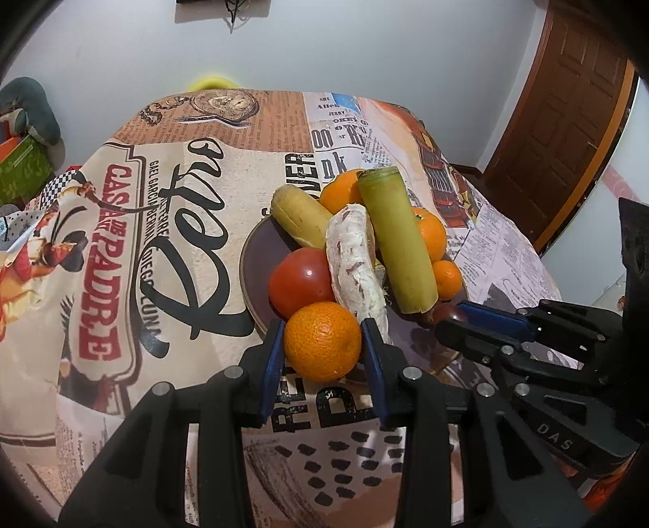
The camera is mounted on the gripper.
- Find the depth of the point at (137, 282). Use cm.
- Its depth is about 15.9 cm.
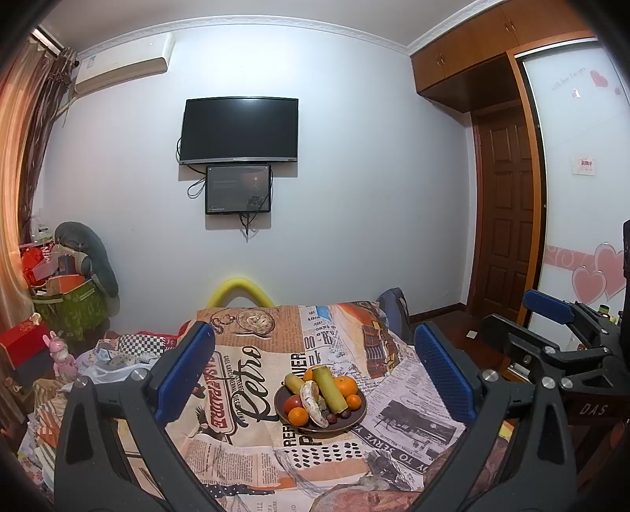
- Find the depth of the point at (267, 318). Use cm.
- Its depth is about 81.0 cm.
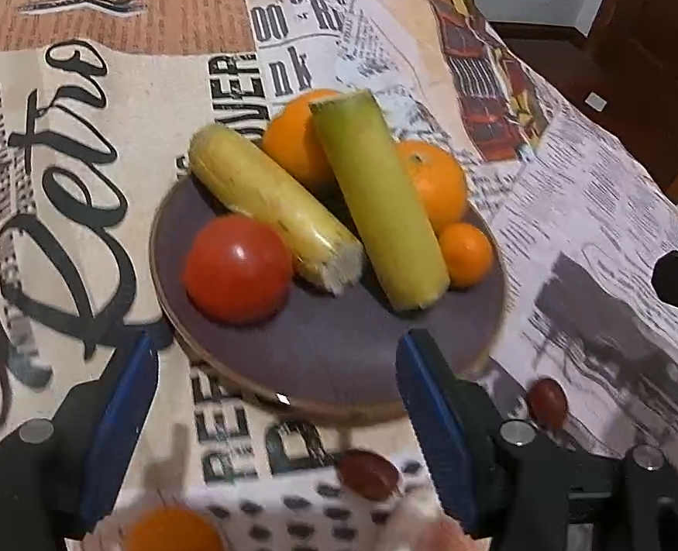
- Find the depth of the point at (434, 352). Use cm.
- Its depth is about 11.1 cm.
